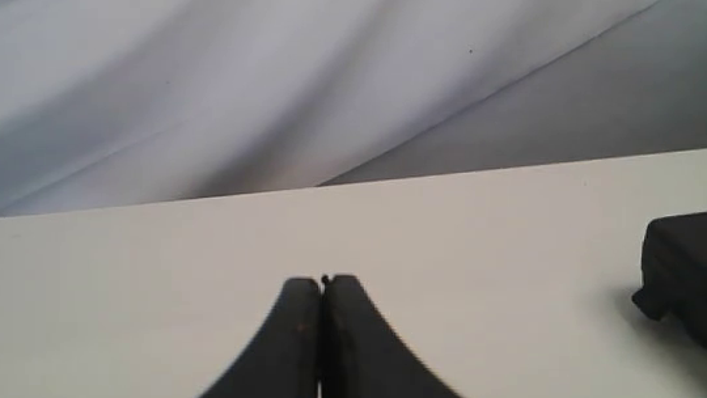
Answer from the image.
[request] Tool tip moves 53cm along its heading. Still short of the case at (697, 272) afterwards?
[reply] No
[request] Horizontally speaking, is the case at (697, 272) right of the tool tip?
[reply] Yes
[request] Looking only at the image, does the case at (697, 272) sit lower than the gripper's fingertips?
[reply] No
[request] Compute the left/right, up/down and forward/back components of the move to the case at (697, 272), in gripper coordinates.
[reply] 23.3cm right, 12.4cm down and 25.4cm forward
